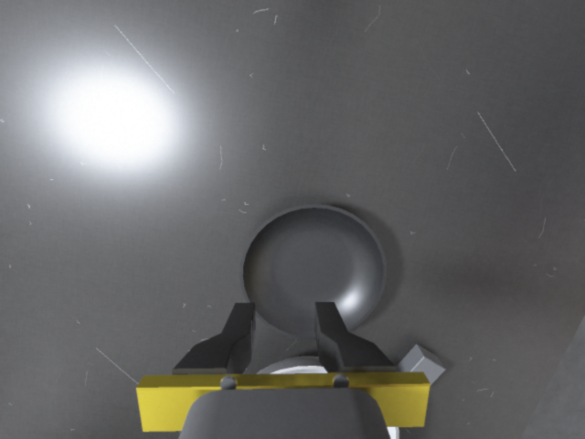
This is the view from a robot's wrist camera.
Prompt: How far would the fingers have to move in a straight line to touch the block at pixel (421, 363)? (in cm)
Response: approx 22.4 centimeters

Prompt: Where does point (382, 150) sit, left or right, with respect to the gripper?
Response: Right, I think.

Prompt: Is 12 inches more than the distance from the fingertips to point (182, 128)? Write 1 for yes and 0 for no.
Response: 1

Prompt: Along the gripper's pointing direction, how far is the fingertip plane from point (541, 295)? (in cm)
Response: Around 13.9 centimeters to go.

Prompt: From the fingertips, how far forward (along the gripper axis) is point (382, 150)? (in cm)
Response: About 14.3 centimeters.

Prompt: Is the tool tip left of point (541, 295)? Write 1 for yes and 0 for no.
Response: 1

